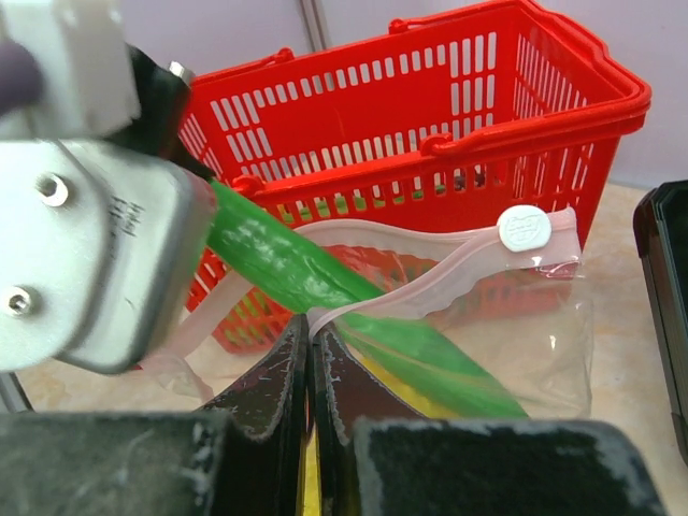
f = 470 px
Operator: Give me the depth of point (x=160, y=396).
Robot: 52.9 cm
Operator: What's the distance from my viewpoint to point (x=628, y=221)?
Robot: 58.1 cm
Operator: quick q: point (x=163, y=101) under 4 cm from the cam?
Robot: No
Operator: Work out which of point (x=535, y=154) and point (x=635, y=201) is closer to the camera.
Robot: Point (x=535, y=154)
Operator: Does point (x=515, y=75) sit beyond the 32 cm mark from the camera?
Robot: Yes
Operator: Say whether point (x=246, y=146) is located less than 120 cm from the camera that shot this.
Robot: Yes
